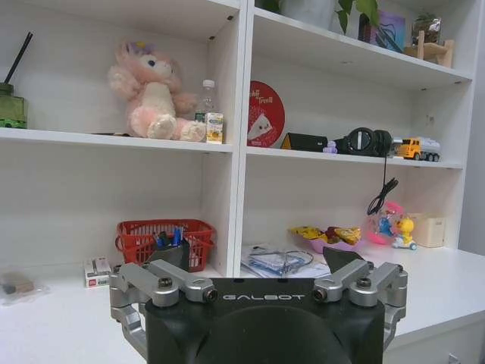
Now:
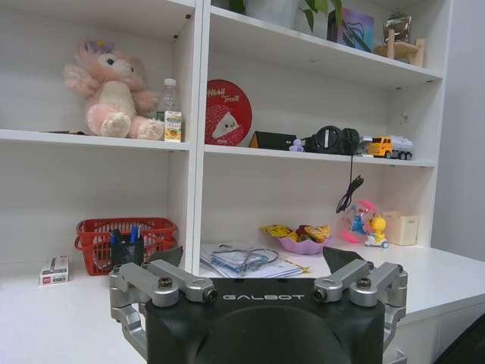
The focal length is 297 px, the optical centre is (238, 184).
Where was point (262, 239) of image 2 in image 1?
[291, 240]
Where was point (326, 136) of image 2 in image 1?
[359, 137]
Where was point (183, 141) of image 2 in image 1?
[224, 143]
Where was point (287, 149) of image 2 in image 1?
[320, 150]
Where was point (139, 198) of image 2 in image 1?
[173, 199]
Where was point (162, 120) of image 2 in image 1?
[204, 121]
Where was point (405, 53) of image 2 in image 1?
[433, 54]
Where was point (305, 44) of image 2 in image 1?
[342, 45]
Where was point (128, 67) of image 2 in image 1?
[169, 68]
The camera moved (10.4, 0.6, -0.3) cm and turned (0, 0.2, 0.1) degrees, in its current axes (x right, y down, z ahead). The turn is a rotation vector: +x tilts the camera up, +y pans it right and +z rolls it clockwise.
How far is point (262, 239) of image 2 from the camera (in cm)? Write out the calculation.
In image 1: (291, 240)
Lens distortion: small
Corrected for the turn = (291, 240) rotated by (0, -0.2, -0.1) degrees = (290, 240)
Parallax in x = 290 - 262 = 28 px
Pixels from centre = 290 - 238 = 52 px
Depth = (focal length * move right - pixels from centre * move ahead) / parallax = (297 * 10.4 - 52 * (-0.3)) / 28 = (3088.8 - (-15.6)) / 28 = 3104.4 / 28 = 110.9 cm
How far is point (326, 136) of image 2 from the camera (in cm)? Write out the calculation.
In image 1: (359, 137)
Lens distortion: small
Corrected for the turn = (359, 137) rotated by (0, -0.2, -0.1) degrees = (358, 137)
Parallax in x = 358 - 326 = 32 px
Pixels from centre = 358 - 238 = 120 px
Depth = (focal length * move right - pixels from centre * move ahead) / parallax = (297 * 10.4 - 120 * (-0.3)) / 32 = (3088.8 - (-36)) / 32 = 3124.8 / 32 = 97.7 cm
